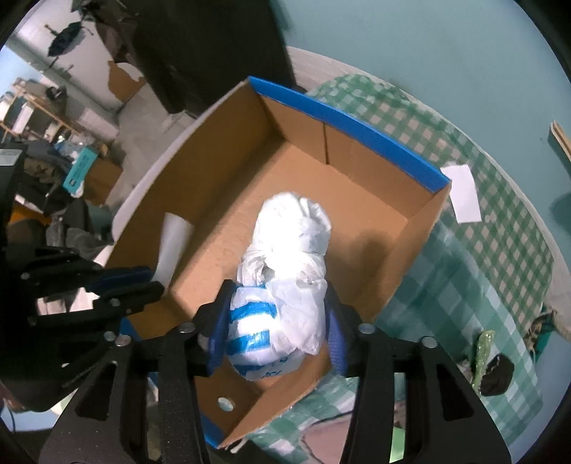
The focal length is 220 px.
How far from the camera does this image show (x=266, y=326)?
0.086 m

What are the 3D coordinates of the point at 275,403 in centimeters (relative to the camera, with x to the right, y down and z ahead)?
(-0.1, 14.7, 14.5)

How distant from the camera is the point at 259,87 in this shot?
0.202 meters

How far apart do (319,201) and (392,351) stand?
21.3cm

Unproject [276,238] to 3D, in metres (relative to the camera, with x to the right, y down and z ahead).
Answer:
(0.000, 0.004, 0.107)

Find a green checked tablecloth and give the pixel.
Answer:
(499,221)

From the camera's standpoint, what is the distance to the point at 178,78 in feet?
1.874

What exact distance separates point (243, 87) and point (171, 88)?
2.533 ft

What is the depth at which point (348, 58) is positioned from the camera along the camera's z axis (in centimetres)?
60.1

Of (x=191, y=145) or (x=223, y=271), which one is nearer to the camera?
(x=191, y=145)

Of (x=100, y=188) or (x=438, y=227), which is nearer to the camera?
(x=438, y=227)

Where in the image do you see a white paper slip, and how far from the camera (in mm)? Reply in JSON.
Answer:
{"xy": [462, 195], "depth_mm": 484}

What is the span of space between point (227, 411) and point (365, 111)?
84.2cm

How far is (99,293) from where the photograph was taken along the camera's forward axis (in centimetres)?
11.4

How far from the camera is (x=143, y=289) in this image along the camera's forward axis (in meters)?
0.132

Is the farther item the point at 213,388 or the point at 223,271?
the point at 223,271

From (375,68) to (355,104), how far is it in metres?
0.171

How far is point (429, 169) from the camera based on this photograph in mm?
133

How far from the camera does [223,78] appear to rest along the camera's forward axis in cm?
67.8
